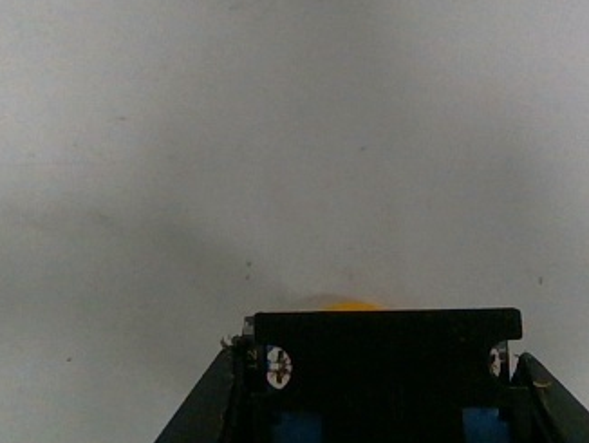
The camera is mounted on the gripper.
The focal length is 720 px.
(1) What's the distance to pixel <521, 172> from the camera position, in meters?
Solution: Pixel <521, 172> sits about 0.169 m away.
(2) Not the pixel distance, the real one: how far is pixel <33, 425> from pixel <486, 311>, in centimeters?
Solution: Best guess: 11.5 cm.
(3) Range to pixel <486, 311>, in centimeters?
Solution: I'd estimate 8.6 cm.
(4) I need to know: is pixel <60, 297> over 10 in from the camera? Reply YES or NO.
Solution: NO
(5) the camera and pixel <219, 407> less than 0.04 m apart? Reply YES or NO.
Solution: NO
